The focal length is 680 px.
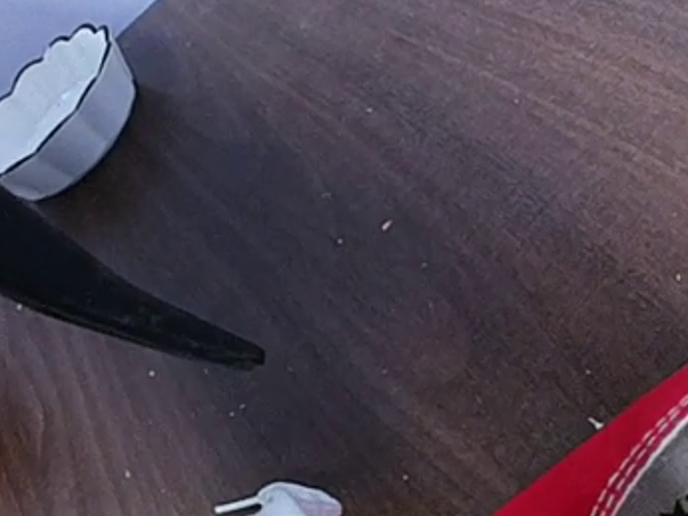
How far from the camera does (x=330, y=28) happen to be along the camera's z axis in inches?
14.80

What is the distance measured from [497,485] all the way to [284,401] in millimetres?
92

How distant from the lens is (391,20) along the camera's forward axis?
350mm

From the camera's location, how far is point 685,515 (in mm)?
154

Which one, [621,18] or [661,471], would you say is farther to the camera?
[621,18]

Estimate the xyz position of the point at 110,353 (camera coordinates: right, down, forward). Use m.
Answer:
(-0.115, 0.048, 0.321)

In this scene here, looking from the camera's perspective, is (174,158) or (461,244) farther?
(174,158)

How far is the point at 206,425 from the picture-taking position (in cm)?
26.9

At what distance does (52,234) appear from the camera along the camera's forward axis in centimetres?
12.6

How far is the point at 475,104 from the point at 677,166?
9.7 centimetres

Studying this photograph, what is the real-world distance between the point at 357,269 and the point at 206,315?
76 millimetres

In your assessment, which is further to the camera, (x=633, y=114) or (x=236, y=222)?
(x=236, y=222)

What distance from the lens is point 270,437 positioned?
0.252 metres

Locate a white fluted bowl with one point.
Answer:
(52, 112)

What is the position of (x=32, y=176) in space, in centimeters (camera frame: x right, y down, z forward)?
(-20.0, -5.2, 40.2)

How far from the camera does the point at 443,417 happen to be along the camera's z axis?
0.223 m

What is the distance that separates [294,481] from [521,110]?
0.573 ft

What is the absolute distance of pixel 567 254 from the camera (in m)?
0.231
